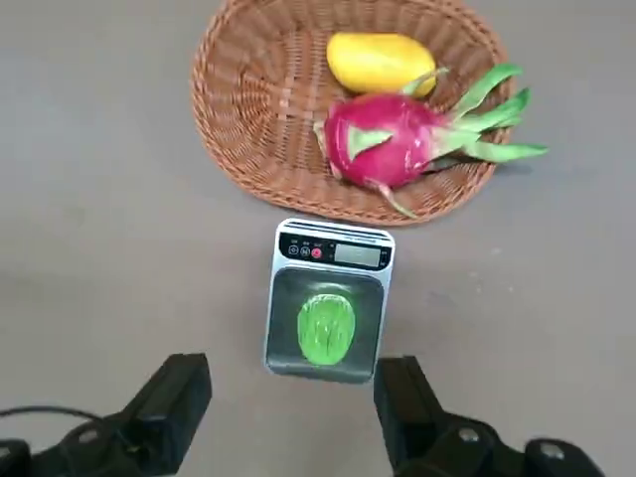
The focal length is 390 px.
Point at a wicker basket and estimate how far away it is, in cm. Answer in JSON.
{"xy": [253, 119], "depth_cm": 47.1}
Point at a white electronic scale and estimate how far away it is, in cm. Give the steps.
Position in the image: (283, 328)
Opposite edges: (270, 294), (385, 308)
Apparent size = sqrt((385 - 270)^2 + (308 - 294)^2) = 116 px
Real size ≈ 14.3 cm
Distance = focal length * real size / apparent size = 390 * 14.3 / 116 = 48.1 cm
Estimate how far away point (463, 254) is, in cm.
48.6
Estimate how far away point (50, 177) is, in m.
0.503
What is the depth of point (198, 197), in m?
0.495
